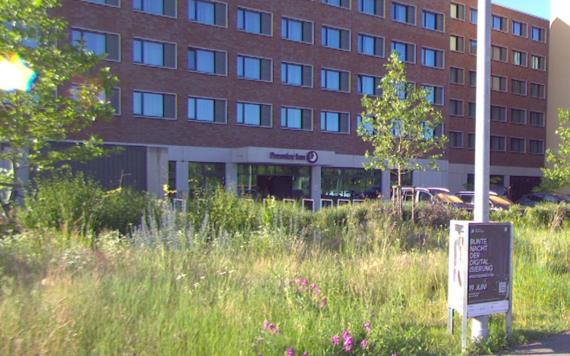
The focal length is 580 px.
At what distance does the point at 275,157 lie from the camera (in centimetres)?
3790

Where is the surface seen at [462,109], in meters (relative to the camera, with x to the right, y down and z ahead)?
(17.35, -6.53, 54.77)

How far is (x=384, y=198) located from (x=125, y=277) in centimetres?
1282

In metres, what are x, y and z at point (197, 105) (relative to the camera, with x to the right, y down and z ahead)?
(-5.42, -4.43, 38.58)

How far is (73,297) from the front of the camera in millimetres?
5265

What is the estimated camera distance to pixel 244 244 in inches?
387

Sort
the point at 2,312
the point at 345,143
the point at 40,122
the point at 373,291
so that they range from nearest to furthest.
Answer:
the point at 2,312 < the point at 373,291 < the point at 40,122 < the point at 345,143

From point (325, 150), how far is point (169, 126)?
10041mm

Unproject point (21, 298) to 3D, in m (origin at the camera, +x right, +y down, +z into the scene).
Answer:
(-2.27, 1.02, 5.49)

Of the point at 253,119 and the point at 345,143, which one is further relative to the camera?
the point at 345,143

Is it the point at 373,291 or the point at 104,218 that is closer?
the point at 373,291

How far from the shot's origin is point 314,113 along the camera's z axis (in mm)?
42160

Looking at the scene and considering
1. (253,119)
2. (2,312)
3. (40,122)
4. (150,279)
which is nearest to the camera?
(2,312)

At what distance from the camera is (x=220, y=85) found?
128 ft

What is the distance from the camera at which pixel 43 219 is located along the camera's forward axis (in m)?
11.1

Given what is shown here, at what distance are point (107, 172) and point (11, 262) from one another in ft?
71.0

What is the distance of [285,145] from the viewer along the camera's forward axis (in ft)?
135

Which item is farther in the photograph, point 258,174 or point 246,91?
point 258,174

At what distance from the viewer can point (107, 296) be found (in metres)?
5.64

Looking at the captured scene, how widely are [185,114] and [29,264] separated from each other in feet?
101

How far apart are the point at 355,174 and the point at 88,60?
3346 cm

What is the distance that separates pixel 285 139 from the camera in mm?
41019

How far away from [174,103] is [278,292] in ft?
103
